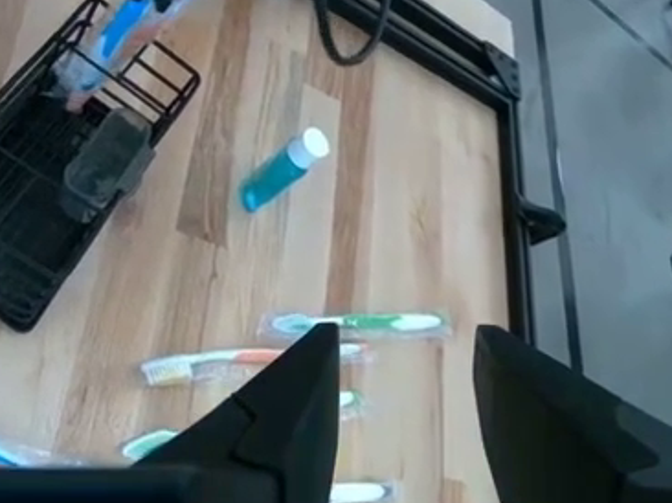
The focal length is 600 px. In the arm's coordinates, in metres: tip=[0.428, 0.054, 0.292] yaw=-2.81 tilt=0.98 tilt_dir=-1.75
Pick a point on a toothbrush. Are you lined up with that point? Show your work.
Toothbrush: at (169, 369)
Going straight down, the gripper lands at: (44, 472)
Error right in the picture ≈ 0.059 m
Error up in the picture ≈ 0.065 m
Picture right, in the arm's axes = (cos(yaw), sin(yaw)) = (cos(-2.81), sin(-2.81)) = (-0.946, -0.326)
Picture up, in the arm's axes = (-sin(yaw), cos(yaw)) = (0.326, -0.946)
Move = error right × picture right + error up × picture up = 0.059 × (-0.946, -0.326) + 0.065 × (0.326, -0.946) = (-0.035, -0.081) m
Goal = tip + move = (0.428, 0.054) + (-0.035, -0.081) = (0.393, -0.027) m
Distance to move = √((-0.035)² + (-0.081)²) = 0.088 m
Lined up (within 0.02 m)? 0.088 ≥ 0.02, so no
